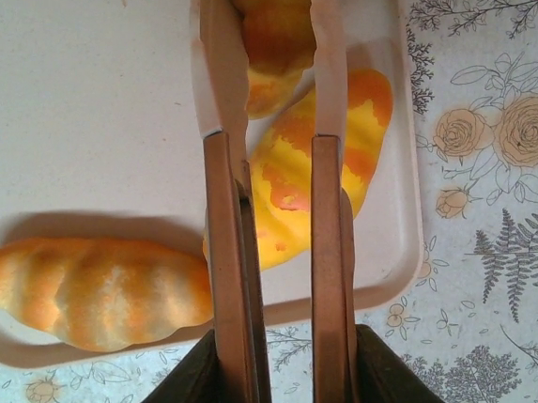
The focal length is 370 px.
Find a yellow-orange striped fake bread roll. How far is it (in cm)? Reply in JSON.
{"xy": [103, 294], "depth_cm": 18.0}
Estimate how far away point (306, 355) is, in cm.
23.6
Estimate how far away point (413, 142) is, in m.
0.192
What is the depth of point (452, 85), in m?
0.196
